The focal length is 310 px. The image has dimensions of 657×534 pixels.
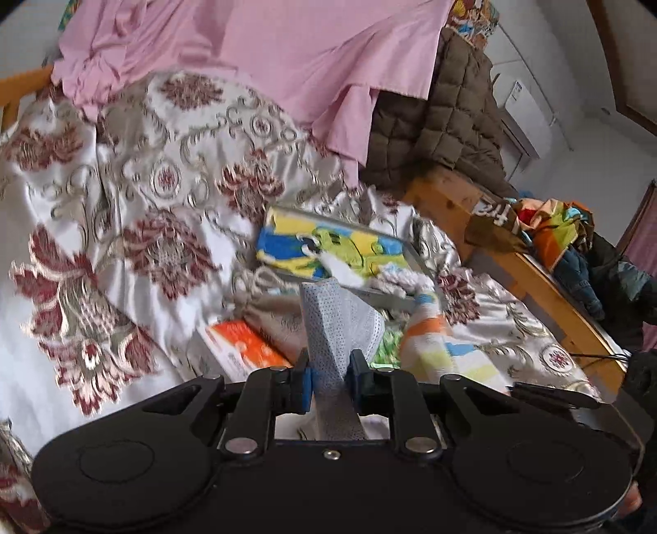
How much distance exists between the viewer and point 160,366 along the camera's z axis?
218 mm

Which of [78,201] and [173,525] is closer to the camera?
[173,525]

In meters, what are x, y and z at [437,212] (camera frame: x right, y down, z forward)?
(0.302, -0.205, 0.829)

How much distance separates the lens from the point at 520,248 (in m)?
0.645

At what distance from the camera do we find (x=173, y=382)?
8.49 inches

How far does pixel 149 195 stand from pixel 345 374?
480 millimetres

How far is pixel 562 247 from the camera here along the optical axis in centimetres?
56.4

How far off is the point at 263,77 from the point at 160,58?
360 millimetres

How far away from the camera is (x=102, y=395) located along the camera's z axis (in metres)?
0.170

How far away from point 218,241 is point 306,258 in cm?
16.4

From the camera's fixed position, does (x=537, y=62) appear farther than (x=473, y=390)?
Yes

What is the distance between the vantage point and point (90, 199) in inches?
10.42

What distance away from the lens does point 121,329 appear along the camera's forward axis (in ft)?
0.670

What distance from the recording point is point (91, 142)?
312 mm

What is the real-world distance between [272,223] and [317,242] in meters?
0.098

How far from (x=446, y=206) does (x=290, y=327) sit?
2.209ft

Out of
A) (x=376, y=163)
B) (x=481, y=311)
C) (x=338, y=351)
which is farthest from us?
(x=376, y=163)

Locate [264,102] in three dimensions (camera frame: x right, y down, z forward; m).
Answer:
(-0.175, -0.467, 0.684)

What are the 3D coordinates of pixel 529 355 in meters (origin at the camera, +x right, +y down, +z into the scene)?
(0.360, 0.131, 0.470)

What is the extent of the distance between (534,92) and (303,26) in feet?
5.710

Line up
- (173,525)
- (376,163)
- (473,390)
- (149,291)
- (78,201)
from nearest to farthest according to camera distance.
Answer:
(173,525) < (473,390) < (78,201) < (149,291) < (376,163)

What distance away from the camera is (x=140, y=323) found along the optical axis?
0.278 metres

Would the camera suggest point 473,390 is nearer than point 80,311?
Yes
